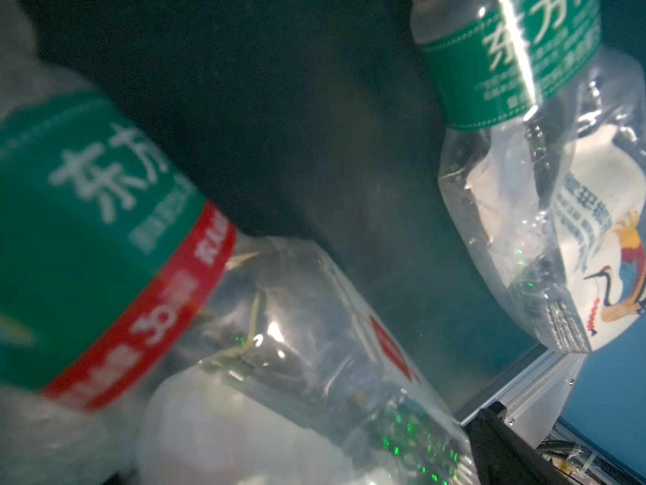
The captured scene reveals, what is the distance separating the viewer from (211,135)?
75mm

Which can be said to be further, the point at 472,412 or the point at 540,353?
the point at 540,353

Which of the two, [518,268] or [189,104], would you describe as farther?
[518,268]

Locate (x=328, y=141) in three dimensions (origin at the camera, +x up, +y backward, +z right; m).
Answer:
(0.030, -0.090, 0.002)

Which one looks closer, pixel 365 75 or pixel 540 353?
pixel 365 75

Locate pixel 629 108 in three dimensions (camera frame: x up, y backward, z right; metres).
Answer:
(0.043, -0.093, 0.107)

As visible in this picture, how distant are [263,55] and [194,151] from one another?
0.029 metres

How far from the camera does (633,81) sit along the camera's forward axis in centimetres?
9.2

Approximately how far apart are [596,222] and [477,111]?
2.47 inches

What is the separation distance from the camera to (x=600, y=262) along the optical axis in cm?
10.4

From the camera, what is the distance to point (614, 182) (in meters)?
0.095

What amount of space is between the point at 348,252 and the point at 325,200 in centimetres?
2.3

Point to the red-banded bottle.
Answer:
(78, 251)

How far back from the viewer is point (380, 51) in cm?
8.7

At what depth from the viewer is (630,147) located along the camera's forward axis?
95mm

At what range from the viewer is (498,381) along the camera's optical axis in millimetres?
243

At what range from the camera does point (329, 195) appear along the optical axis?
0.097 metres

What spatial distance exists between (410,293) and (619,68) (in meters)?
0.106
